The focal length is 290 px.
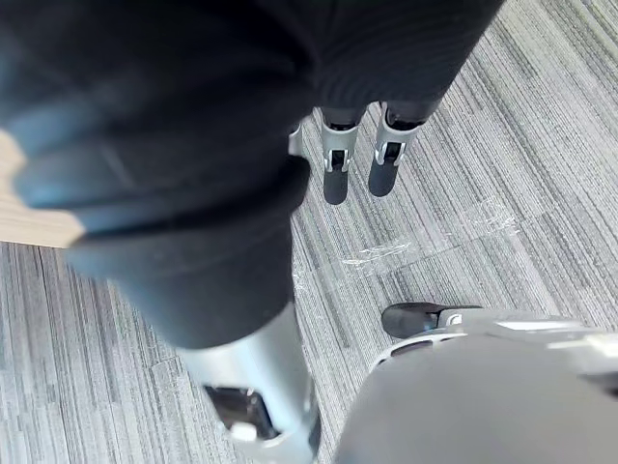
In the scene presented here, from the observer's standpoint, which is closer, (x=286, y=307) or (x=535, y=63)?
(x=286, y=307)

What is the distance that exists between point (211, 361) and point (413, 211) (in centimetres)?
57.3

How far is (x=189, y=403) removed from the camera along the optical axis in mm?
729

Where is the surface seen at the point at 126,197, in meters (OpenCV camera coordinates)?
(-0.028, -0.007, 0.047)

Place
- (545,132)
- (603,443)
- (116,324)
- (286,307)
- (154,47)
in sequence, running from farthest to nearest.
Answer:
(116,324) > (545,132) > (603,443) > (286,307) > (154,47)

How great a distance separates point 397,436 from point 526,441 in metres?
0.06

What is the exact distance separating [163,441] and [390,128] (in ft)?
3.06

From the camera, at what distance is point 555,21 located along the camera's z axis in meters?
0.52

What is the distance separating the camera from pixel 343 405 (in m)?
0.60

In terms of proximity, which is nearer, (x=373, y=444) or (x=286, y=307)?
(x=286, y=307)

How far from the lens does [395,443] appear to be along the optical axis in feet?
0.52

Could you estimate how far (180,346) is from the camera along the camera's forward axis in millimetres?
67

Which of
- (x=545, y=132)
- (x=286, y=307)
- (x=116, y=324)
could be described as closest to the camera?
(x=286, y=307)

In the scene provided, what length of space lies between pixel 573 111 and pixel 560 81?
60mm

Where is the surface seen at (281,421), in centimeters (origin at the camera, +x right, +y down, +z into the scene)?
(-0.5, 5.0, 8.2)

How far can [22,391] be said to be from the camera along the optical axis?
3.580 ft

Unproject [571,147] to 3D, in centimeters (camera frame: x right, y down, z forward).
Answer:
(47.1, -16.6, 50.1)

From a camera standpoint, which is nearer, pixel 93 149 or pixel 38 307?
pixel 93 149

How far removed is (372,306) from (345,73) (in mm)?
559

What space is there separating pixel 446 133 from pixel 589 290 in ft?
1.19

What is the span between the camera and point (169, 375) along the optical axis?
76.2cm

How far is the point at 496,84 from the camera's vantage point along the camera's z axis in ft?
1.80

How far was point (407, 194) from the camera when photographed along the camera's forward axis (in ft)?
1.91
